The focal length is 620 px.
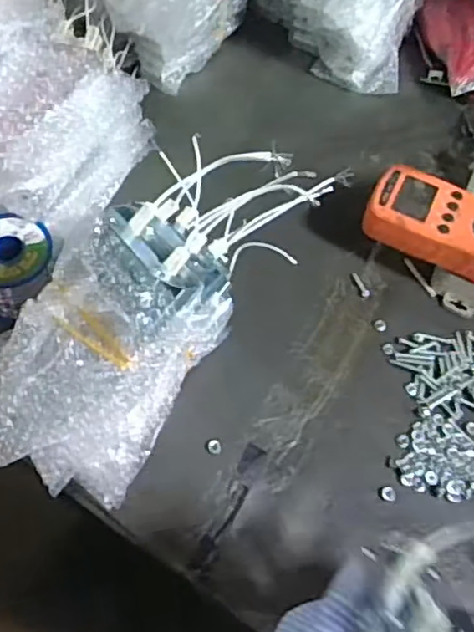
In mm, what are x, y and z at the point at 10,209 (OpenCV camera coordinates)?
(-171, -80, 450)

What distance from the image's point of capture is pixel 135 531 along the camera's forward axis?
437mm

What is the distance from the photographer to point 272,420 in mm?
483

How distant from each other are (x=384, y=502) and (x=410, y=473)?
2.9 centimetres

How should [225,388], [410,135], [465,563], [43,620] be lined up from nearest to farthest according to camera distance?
1. [465,563]
2. [225,388]
3. [410,135]
4. [43,620]

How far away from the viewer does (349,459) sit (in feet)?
1.555

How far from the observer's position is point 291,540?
45.0cm

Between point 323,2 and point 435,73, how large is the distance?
0.558 ft

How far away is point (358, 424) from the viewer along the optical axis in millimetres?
486

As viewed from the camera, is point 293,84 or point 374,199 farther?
point 293,84

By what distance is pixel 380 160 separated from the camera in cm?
62.1

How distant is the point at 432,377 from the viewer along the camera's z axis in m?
0.510

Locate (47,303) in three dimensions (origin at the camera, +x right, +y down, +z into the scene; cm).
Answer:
(-10.1, -0.7, 32.5)

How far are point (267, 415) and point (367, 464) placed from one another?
7.7cm

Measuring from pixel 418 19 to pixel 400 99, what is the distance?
4.46 inches

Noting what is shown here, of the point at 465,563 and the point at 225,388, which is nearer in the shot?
the point at 465,563

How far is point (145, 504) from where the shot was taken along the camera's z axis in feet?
1.449

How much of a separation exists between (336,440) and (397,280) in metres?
0.158

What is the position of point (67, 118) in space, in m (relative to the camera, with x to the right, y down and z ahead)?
(-0.118, -0.138, 0.412)

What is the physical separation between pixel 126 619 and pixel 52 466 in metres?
0.828

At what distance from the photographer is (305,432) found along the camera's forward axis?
479 millimetres

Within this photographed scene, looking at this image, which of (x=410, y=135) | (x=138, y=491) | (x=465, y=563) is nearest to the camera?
(x=465, y=563)

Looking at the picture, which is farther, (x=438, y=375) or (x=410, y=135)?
(x=410, y=135)
